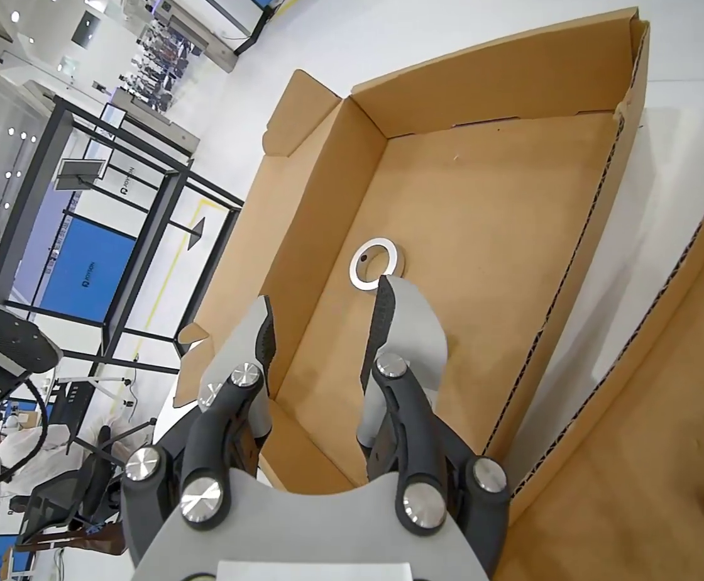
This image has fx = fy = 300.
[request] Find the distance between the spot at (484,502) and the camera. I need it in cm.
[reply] Maybe 6.5 centimeters.
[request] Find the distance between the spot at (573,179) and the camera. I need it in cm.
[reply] Maybe 20.1 centimeters.
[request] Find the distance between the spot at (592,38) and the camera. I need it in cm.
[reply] Maybe 16.1 centimeters.
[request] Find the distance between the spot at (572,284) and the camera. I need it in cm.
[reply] Maybe 18.3 centimeters.
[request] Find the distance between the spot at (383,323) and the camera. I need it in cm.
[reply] Maybe 10.2 centimeters.
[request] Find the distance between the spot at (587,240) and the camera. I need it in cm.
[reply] Maybe 18.4 centimeters.
